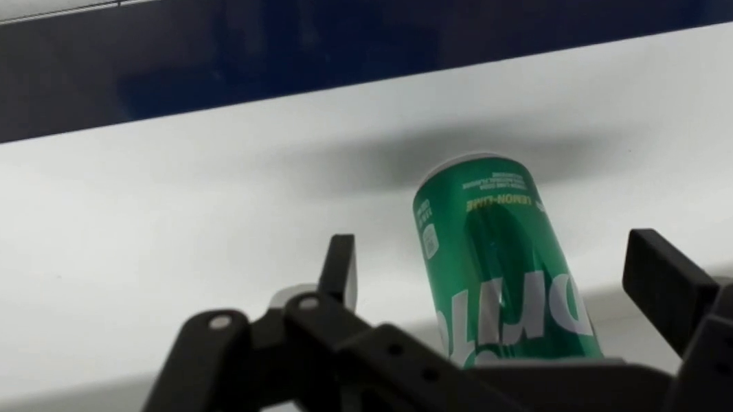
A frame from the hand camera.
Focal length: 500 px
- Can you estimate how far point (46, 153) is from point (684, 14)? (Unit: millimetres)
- 240mm
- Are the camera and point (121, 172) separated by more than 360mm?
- nope
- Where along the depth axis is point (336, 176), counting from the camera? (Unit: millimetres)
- 218mm
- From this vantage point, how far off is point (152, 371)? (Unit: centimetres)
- 37.3cm
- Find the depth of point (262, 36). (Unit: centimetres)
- 19.6cm
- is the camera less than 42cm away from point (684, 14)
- yep
